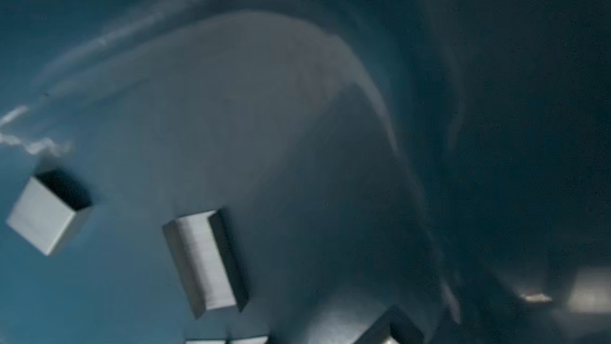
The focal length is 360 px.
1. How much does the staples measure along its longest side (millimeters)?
It's about 26 mm long.
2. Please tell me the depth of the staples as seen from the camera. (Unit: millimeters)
Roughly 98 mm from the viewpoint.
